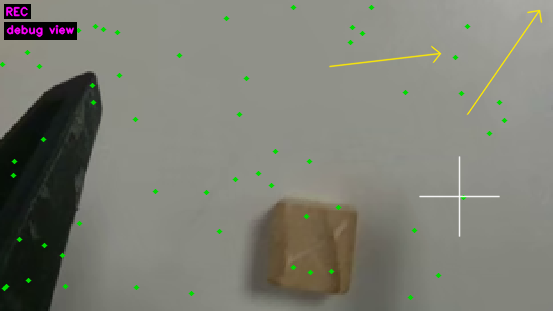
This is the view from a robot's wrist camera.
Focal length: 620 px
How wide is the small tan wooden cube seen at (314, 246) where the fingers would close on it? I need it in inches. 1.1
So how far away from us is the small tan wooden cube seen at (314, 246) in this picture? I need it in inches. 7.8
